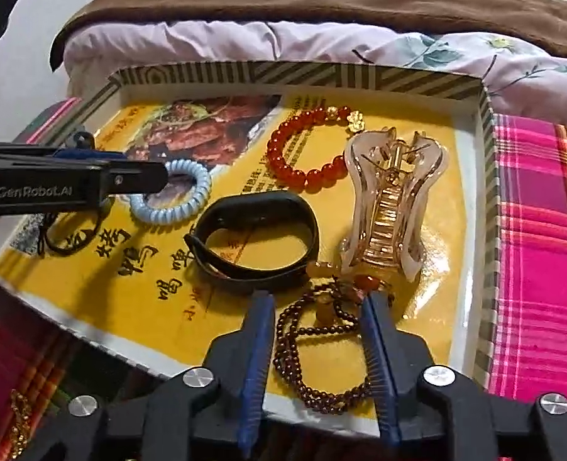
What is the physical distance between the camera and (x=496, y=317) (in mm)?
120

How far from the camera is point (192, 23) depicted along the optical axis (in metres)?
0.589

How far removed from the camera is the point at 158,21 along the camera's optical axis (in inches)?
24.39

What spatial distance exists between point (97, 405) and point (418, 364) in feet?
0.243

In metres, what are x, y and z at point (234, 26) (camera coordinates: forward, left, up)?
(0.561, 0.085, 0.326)

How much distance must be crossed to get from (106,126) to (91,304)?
20.0cm

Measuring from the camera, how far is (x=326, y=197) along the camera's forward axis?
0.218m

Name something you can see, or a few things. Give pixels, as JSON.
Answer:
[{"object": "brown bead bracelet", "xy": [312, 398]}]

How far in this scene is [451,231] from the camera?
0.189m

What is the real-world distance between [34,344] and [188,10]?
62.7 cm

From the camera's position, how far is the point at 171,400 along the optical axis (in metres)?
0.073

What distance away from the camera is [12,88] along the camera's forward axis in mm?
1102

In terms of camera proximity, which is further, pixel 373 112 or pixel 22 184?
pixel 373 112

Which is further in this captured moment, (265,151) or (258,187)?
(265,151)

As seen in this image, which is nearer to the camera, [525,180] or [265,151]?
[525,180]

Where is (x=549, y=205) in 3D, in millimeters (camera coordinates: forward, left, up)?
(188, -156, 12)

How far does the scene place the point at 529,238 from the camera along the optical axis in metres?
0.178

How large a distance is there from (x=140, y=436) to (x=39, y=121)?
1.440 feet
